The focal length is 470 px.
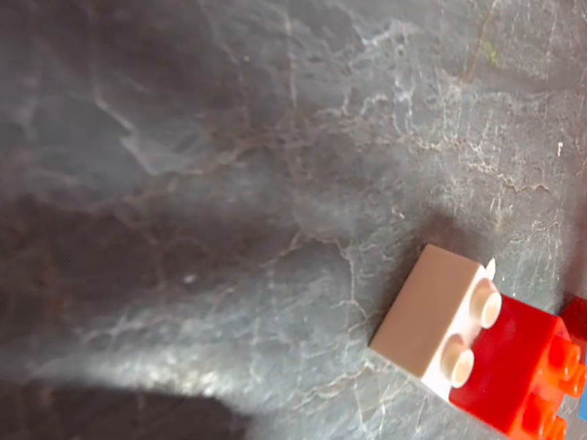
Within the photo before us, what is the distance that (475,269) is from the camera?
0.115m

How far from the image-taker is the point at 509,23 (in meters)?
0.128

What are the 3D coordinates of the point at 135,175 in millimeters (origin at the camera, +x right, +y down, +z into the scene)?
(-22, -6, 81)

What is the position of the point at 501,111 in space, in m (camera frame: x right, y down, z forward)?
(0.064, -0.032, 0.137)

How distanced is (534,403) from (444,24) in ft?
0.306

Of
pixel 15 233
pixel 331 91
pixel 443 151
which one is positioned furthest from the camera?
pixel 443 151

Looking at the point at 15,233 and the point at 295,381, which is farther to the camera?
the point at 295,381

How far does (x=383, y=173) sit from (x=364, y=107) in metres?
0.016

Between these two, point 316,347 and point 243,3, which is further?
point 316,347

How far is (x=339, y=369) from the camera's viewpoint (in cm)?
11.9

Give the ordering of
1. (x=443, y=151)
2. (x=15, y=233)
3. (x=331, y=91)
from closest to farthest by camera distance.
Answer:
(x=15, y=233), (x=331, y=91), (x=443, y=151)

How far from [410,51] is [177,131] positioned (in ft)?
0.183

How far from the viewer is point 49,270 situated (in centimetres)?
7.8

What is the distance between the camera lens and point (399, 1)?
0.102m

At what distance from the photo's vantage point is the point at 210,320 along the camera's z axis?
0.094 m

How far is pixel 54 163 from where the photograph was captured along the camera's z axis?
0.075 metres

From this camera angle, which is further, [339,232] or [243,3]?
[339,232]

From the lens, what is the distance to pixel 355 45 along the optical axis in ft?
0.321

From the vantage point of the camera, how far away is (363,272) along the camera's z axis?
116mm

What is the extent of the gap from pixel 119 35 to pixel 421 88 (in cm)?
6.5

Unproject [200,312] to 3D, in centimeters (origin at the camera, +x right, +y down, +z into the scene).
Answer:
(-1.5, 1.5, 9.3)

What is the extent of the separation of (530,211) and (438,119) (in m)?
0.074
